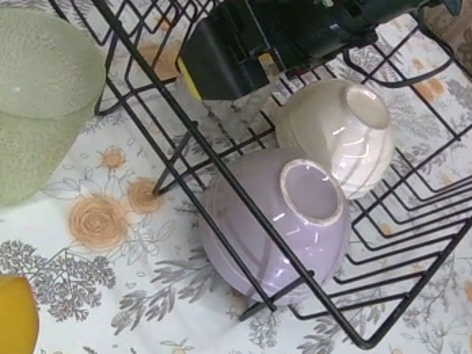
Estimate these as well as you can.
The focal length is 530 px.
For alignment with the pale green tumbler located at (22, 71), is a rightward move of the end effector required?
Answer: nope
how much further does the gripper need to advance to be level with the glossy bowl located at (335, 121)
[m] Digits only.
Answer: 0.320
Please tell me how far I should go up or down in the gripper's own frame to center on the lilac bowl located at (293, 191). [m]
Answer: down 0.136
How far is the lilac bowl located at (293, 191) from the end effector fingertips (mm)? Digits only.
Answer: 263
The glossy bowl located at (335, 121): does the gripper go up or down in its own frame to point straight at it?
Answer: down
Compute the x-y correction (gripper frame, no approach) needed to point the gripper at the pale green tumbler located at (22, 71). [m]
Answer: left 0.146 / down 0.036
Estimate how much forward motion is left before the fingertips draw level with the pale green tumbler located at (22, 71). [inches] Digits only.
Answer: 7.6
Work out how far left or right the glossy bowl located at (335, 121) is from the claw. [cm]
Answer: right 3.6
